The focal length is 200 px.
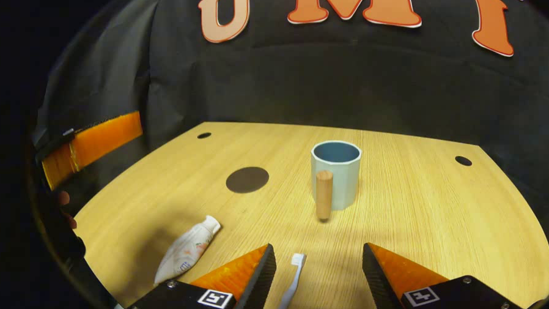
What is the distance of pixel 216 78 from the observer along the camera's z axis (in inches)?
26.80

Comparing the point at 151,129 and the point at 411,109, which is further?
the point at 151,129

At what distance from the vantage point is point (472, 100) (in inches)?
11.90

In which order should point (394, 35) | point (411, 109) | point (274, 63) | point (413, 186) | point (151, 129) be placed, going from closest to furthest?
1. point (413, 186)
2. point (394, 35)
3. point (411, 109)
4. point (274, 63)
5. point (151, 129)

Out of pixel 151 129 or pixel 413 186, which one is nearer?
pixel 413 186

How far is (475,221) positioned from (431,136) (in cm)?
36.2

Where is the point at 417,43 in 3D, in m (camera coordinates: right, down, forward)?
(0.331, -0.330, 0.311)

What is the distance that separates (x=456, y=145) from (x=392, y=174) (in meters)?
0.308

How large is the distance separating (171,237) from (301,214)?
0.229m

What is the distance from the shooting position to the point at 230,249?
24.2cm

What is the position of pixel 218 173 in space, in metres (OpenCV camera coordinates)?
(-0.130, 0.047, 0.435)

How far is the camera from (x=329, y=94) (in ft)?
1.753

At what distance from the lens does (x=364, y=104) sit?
0.500m

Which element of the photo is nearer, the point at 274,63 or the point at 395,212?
the point at 395,212

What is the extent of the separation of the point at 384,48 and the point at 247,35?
0.421 meters

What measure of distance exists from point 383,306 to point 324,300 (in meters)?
0.130

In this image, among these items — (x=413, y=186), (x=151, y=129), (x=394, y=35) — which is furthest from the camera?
(x=151, y=129)

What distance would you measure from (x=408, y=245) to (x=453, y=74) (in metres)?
0.490

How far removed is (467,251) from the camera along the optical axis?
5.31 inches

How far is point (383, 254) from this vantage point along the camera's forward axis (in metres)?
0.099

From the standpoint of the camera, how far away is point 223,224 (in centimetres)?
29.0

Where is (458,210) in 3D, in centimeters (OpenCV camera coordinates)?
(30.8, 10.7, 20.7)

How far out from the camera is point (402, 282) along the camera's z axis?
0.064 meters
